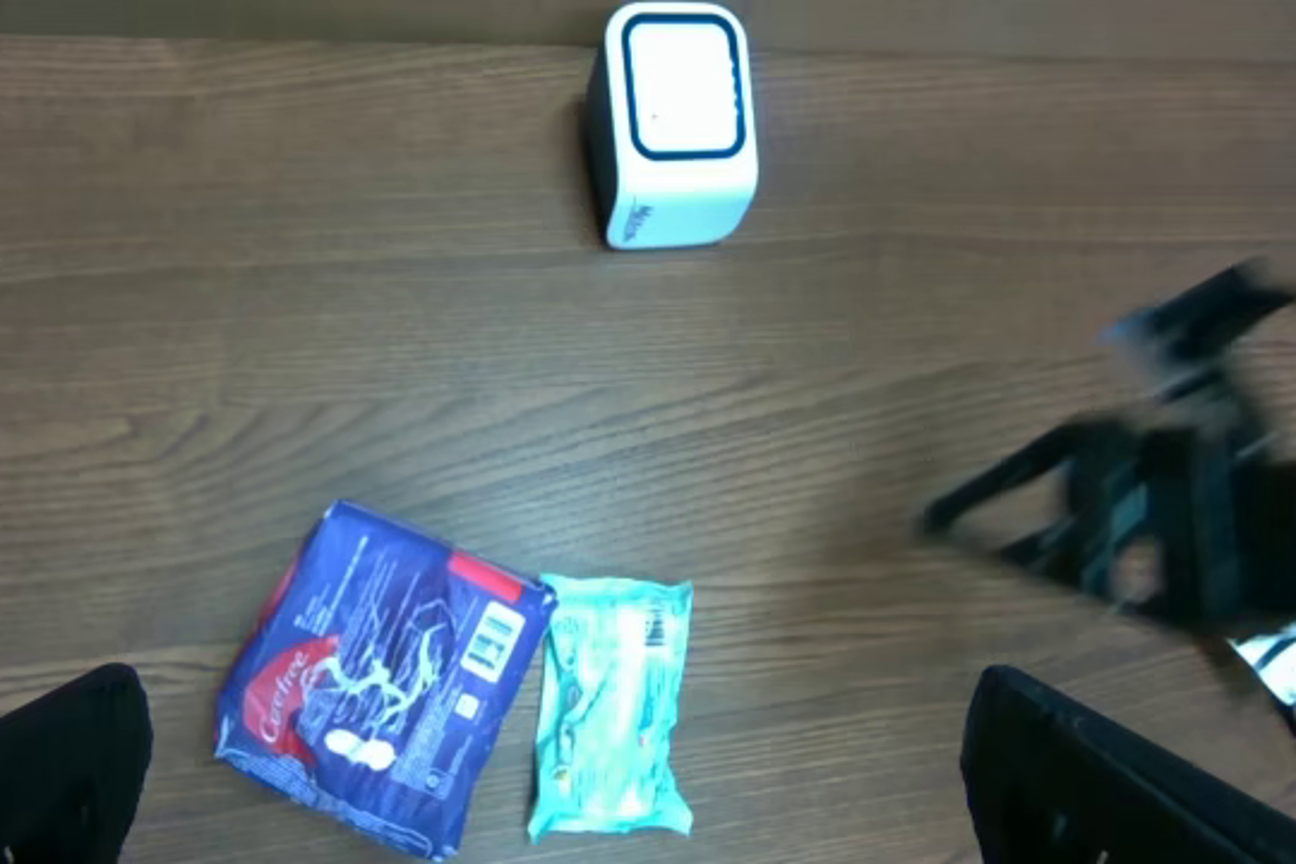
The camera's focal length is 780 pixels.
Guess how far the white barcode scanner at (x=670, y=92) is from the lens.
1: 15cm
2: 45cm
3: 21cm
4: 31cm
2
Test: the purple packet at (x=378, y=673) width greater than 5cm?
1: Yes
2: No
1
